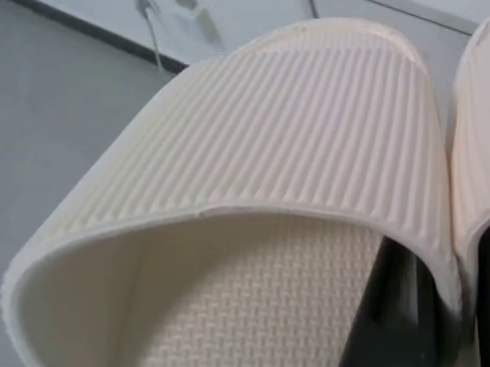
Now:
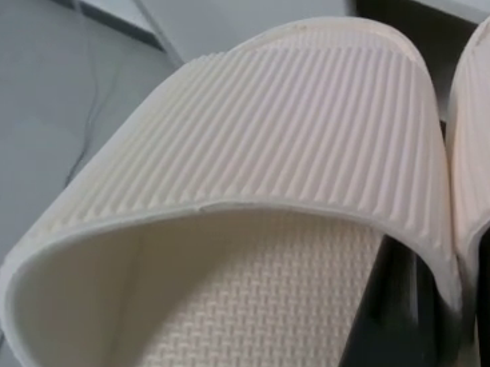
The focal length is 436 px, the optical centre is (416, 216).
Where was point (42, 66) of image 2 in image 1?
[108, 110]
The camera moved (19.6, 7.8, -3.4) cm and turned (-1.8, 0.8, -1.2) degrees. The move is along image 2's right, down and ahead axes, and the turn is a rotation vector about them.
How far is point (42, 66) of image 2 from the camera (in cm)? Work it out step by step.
In image 1: (108, 110)
Lens distortion: small
Corrected for the turn = (108, 110) rotated by (1.8, -0.8, 1.2) degrees = (99, 88)
Shift in x = 99 - 42 = 57 px
Pixels from centre = 99 - 416 = -317 px
Depth = (focal length × move right - pixels from centre × move ahead) / shift = (436 × 19.6 - (-317) × (-3.4)) / 57 = (8545.6 - 1077.8) / 57 = 7467.8 / 57 = 131.0 cm
